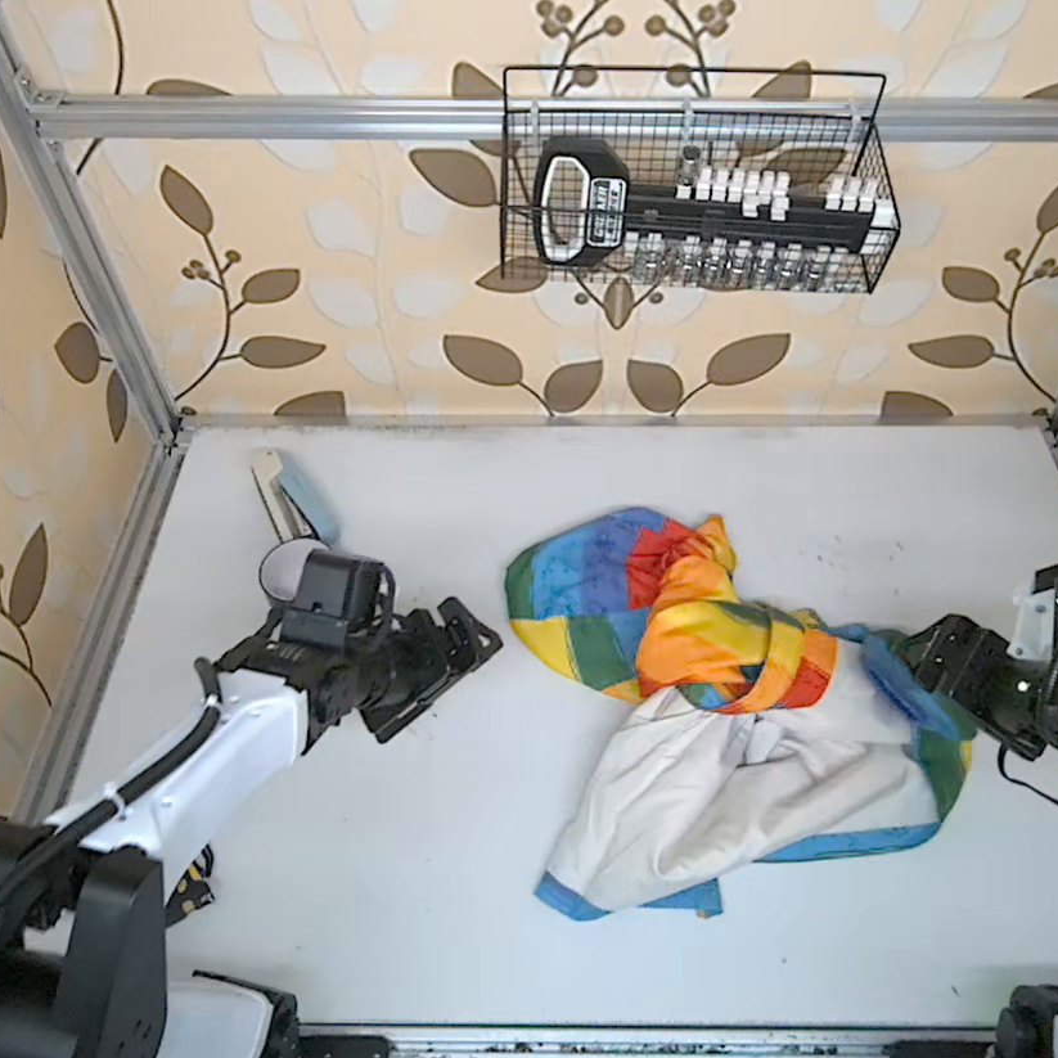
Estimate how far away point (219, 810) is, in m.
0.54
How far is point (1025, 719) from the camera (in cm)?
70.1
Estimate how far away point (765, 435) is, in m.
1.22
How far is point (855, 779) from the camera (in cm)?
89.5
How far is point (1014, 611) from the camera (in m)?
0.77
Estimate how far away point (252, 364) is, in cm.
119.8
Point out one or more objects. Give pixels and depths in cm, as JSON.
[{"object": "black socket set rail", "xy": [708, 226], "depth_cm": 85.0}]
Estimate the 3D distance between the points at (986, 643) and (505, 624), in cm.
48.7
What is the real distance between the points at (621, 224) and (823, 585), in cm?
46.8
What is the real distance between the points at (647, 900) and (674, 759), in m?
0.12
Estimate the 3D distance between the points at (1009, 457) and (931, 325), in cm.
21.1
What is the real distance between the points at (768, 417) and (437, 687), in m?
0.66
